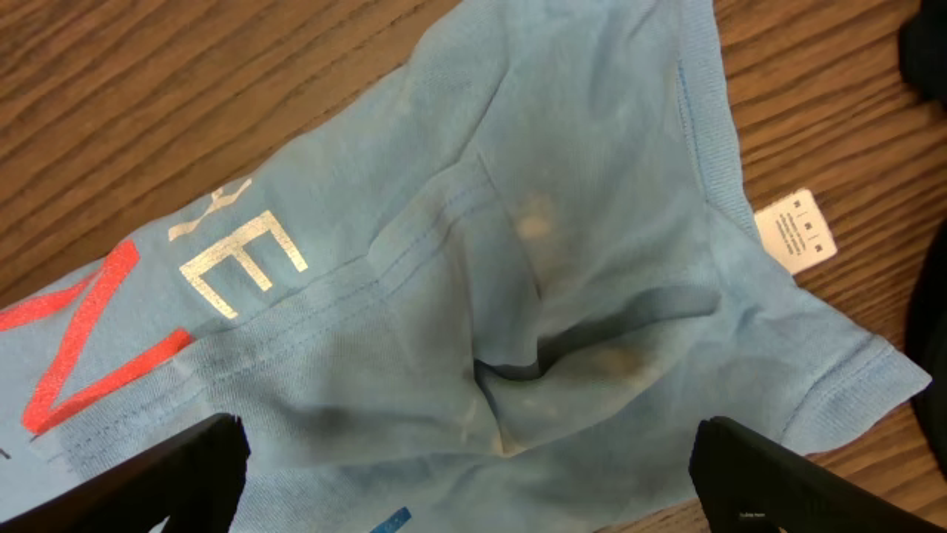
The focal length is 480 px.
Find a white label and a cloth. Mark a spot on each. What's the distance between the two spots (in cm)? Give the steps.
White label: pixel (790, 221), depth ≈ 17.0 cm
Cloth: pixel (471, 302), depth ≈ 15.6 cm
Difference in the image plane ≈ 11.7 cm
Depth difference = 17.0 - 15.6 = 1.4 cm
Distance = √(difference in the image plane² + depth difference²) = √(11.7² + 1.4²) = 11.8 cm
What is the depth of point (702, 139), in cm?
16.4
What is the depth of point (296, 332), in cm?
15.3
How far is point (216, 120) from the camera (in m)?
0.172
